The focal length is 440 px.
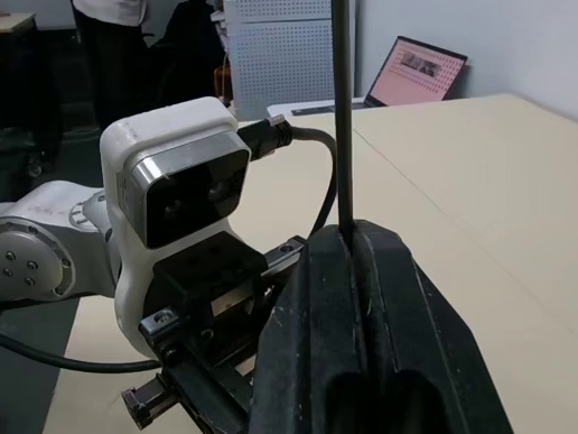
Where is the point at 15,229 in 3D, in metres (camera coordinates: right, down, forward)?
(-0.139, 0.006, 0.227)

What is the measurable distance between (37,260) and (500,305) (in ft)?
1.077

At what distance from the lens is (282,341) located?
6.5cm

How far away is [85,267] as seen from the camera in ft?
0.750

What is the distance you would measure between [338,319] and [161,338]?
0.335 feet

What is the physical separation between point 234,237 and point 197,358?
0.167 ft

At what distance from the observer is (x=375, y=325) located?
2.61 inches

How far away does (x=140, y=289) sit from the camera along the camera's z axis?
0.562 feet

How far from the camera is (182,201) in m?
0.146

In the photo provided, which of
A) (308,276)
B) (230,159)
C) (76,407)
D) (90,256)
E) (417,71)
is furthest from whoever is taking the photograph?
(417,71)

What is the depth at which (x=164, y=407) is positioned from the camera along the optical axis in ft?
0.537

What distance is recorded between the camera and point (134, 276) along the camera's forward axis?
168 millimetres

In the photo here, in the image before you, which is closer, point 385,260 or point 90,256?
point 385,260

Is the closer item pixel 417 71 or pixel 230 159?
pixel 230 159

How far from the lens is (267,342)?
0.217ft

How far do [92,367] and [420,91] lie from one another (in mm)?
932

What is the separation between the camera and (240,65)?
1299 millimetres

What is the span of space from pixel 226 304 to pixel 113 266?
2.79 inches

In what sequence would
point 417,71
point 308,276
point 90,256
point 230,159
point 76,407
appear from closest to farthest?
1. point 308,276
2. point 230,159
3. point 90,256
4. point 76,407
5. point 417,71

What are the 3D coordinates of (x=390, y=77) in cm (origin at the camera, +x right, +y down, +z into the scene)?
(25.6, -35.1, 109.1)

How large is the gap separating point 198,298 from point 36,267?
128mm

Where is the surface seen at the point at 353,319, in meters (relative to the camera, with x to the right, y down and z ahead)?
(0.010, 0.015, 0.067)

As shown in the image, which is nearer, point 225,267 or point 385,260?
point 385,260
